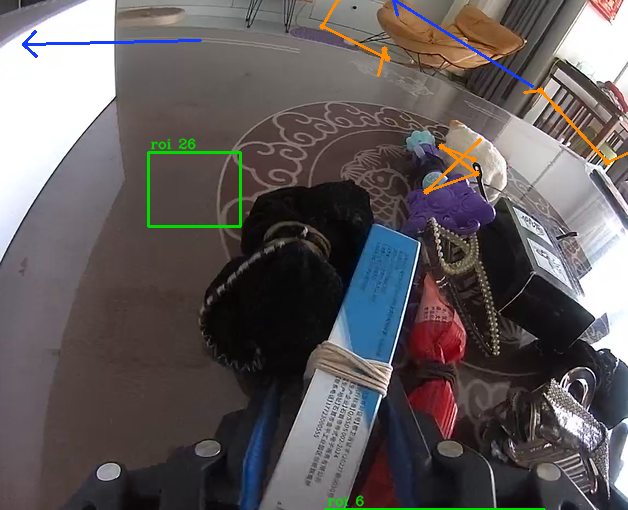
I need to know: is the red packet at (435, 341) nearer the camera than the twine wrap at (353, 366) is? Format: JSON {"answer": false}
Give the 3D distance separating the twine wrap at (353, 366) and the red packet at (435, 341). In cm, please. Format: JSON {"answer_cm": 4.3}
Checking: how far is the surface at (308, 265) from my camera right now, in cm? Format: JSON {"answer_cm": 10.5}
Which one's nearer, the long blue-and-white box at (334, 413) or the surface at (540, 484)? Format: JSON {"answer": "surface at (540, 484)"}
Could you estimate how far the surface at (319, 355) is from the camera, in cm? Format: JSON {"answer_cm": 9.7}
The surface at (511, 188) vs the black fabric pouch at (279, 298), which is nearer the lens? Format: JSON {"answer": "black fabric pouch at (279, 298)"}
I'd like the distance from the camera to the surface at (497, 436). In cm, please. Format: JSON {"answer_cm": 11.0}
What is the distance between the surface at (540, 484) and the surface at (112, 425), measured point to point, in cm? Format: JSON {"answer_cm": 13.3}
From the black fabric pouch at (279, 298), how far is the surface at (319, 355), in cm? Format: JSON {"answer_cm": 2.2}
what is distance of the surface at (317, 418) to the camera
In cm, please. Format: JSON {"answer_cm": 8.5}
